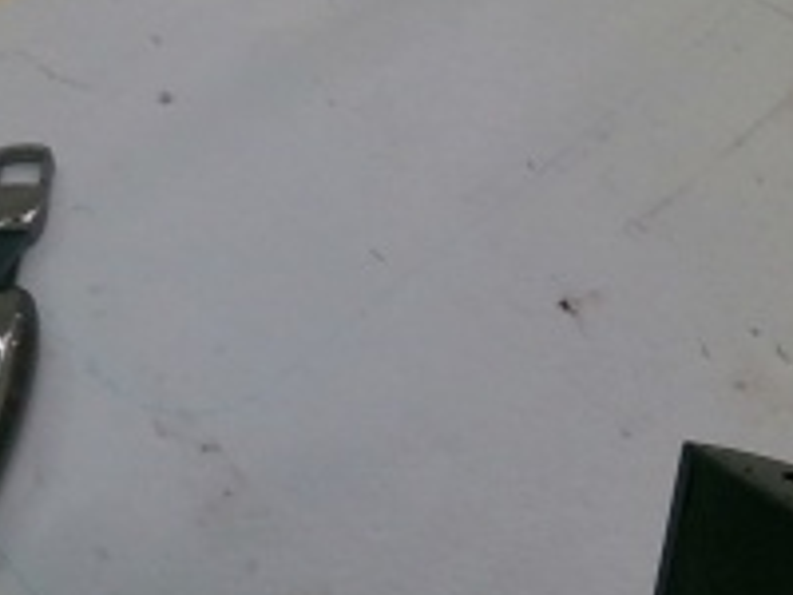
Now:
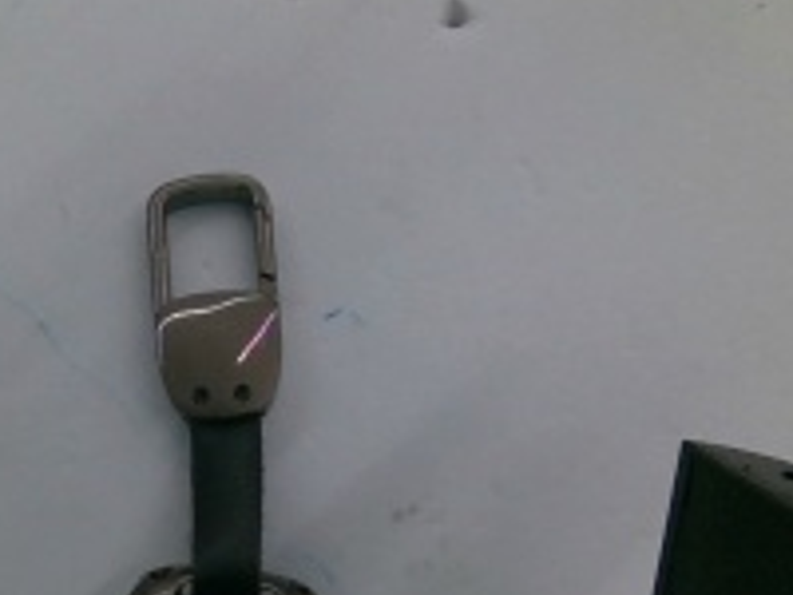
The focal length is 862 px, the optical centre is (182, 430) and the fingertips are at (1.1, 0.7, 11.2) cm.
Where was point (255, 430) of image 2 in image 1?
[24, 244]
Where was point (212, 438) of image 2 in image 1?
out of view
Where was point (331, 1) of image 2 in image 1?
[105, 92]
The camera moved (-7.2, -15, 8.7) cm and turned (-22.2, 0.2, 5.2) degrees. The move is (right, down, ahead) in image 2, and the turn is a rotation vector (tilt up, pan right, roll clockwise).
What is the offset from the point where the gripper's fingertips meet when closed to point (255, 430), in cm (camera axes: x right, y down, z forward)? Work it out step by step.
In image 1: (24, 244)
Lens distortion: small
With the camera's turn undone = (24, 244) rotated by (22.2, -0.2, -5.2) degrees = (-44, -140)
Shift in y = -140 - 430 = -570 px
Pixels from centre = -140 - 430 = -570 px
Depth = (focal length * move down - pixels from centre * move ahead) / shift = (862 * (-15) - (-570) * 8.7) / (-570) = (-12930 - (-4959)) / (-570) = -7971 / (-570) = 14.0 cm
Right of the camera = (x - centre x) * depth / focal length = (255 - 182) * 14.0 / 862 = 1.2 cm
Down from the camera = (y - centre y) * depth / focal length = (430 - 430) * 14.0 / 862 = 0.0 cm
Offset = (right, down, depth) - fingertips = (1.2, 0.0, 14.0) - (1.1, 0.7, 11.2) = (0.1, -0.7, 2.8) cm
Between the fingers? no
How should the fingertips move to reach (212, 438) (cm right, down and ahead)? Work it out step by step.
In image 1: out of view, so can't triangulate
Estimated depth ~ 13.6 cm
Right of the camera = (x - centre x) * depth / focal length = (212 - 182) * 13.6 / 862 = 0.5 cm
Down from the camera = (y - centre y) * depth / focal length = (438 - 430) * 13.6 / 862 = 0.1 cm
Offset = (right, down, depth) - fingertips = (0.5, 0.1, 13.6) - (1.1, 0.7, 11.2) = (-0.6, -0.6, 2.4) cm
Between the fingers? no
